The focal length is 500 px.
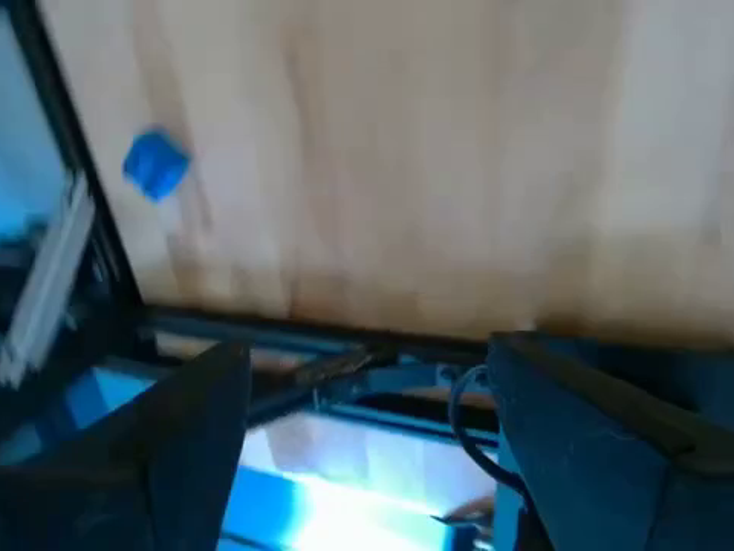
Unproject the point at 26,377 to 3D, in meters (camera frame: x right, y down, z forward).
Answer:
(-0.232, 0.070, 0.317)

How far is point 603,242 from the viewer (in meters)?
0.26

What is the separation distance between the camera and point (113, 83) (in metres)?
0.32

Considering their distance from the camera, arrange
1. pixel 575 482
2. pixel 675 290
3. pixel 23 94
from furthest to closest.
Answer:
1. pixel 23 94
2. pixel 675 290
3. pixel 575 482

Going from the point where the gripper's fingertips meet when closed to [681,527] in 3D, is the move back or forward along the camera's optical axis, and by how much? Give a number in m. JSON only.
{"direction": "back", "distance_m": 0.050}

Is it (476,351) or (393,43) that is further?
(476,351)

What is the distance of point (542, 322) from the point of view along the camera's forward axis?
0.30 m

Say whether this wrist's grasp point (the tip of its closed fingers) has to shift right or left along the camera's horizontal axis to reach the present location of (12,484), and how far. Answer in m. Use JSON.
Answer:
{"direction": "left", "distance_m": 0.028}

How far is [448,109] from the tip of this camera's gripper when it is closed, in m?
0.18

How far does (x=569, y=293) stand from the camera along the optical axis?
28.3 cm

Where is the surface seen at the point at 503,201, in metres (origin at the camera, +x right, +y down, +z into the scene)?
(0.072, -0.040, 0.270)

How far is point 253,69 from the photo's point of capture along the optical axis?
279 millimetres

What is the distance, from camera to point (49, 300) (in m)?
0.32

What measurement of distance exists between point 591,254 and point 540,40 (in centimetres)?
11.1

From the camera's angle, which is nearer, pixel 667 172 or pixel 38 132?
pixel 667 172

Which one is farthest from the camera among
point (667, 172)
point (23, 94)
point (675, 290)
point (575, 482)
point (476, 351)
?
point (23, 94)

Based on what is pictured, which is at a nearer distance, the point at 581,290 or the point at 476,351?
the point at 581,290

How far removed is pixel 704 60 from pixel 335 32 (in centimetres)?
16.5

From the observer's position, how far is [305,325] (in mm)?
349

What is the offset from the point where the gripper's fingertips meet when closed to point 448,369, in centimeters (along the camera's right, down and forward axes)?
(4.6, 3.7, 18.5)

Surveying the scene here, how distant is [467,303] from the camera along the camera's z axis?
0.31 meters

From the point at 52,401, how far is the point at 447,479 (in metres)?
0.28

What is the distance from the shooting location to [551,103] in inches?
9.46

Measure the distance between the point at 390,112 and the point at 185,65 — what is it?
131 millimetres

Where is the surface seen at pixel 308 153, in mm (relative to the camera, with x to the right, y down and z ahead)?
(-36, -73, 293)

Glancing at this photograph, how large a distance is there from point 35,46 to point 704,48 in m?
0.38

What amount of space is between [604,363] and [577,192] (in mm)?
91
